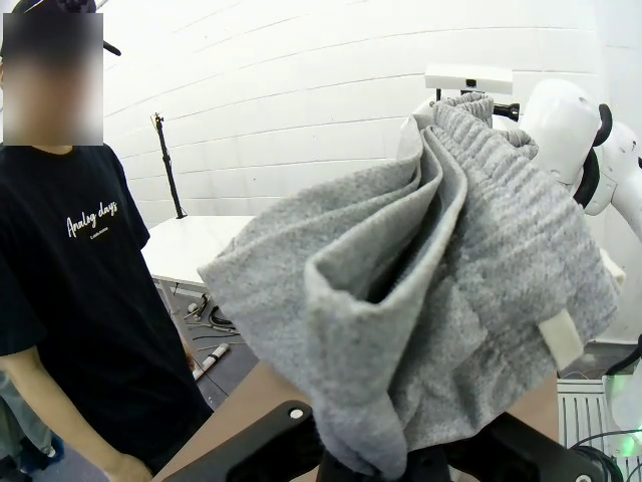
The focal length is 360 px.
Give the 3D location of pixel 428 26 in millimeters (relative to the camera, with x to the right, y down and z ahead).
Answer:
(448, -905, 1270)

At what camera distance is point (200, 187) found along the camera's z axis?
2179mm

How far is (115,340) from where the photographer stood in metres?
0.545

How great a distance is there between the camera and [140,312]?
61.6 cm

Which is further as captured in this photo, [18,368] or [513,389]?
[18,368]

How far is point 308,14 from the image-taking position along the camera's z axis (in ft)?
4.680

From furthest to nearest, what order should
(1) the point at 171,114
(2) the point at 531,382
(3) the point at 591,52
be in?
(1) the point at 171,114 > (3) the point at 591,52 > (2) the point at 531,382

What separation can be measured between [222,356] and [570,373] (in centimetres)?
193.2

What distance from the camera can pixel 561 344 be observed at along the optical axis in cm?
6.7

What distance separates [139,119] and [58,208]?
2.019m

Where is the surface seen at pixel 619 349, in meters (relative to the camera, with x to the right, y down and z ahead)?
(1.671, 0.583, 1.475)

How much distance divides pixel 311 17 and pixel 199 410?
1586 millimetres

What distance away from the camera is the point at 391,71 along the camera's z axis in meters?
1.427

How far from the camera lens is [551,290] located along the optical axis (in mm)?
66

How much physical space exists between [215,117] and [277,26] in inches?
25.06

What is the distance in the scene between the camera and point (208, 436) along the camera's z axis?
55.0 cm

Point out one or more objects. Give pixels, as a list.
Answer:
- grey fabric (402, 300)

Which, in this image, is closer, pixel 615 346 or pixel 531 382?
pixel 531 382
